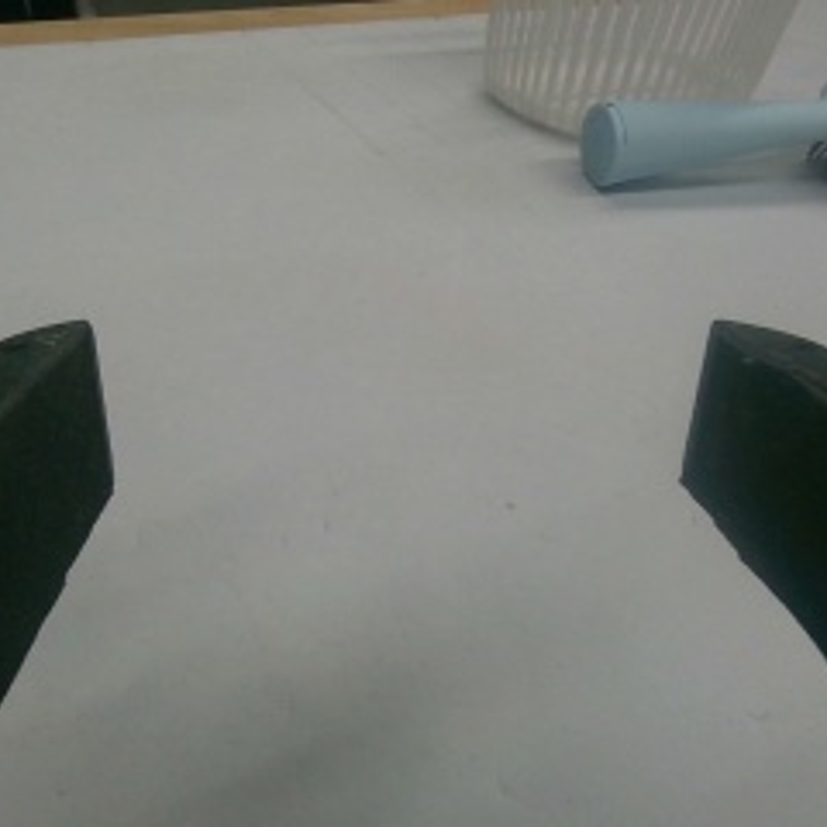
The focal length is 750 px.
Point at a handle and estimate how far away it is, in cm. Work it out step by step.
Location: (646, 139)
Opposite edges: (583, 150), (795, 103)
Size in the image = √((795 - 583)² + (150 - 103)²) = 217 px
Real size ≈ 8.6 cm
Depth = focal length × real size / size in the image = 750 × 8.6 / 217 = 29.7 cm
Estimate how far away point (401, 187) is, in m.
0.279
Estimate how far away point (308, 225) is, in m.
0.252
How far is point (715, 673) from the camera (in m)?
0.144
